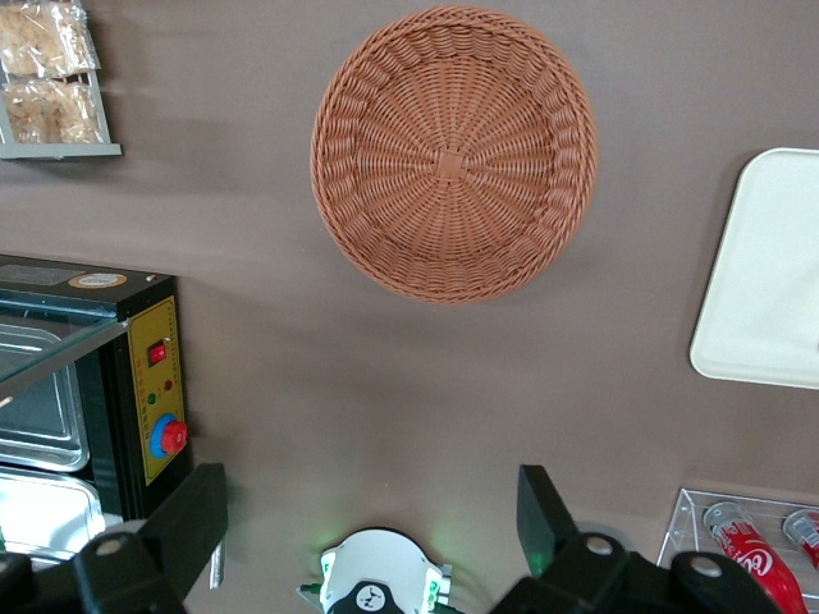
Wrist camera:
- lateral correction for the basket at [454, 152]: Right
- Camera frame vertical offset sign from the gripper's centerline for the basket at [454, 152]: Up
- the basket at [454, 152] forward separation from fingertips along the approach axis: 412 mm
